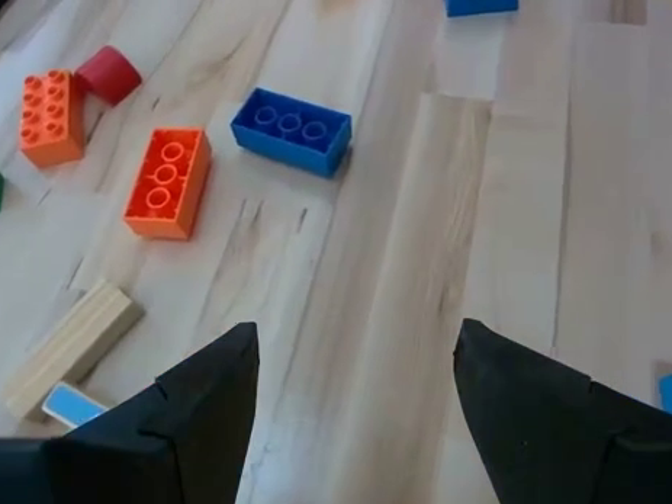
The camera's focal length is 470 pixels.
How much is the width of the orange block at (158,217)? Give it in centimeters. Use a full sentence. To fit around the orange block at (158,217), the fingers should spread 3.7 centimeters.
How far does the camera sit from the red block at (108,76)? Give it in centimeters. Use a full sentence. In this image, the depth of the red block at (108,76) is roughly 31.7 centimeters.
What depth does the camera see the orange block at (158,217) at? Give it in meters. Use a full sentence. The orange block at (158,217) lies at roughly 0.261 meters from the camera.
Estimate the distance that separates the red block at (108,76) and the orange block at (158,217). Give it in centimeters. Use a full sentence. The direct distance between the red block at (108,76) and the orange block at (158,217) works out to 12.8 centimeters.
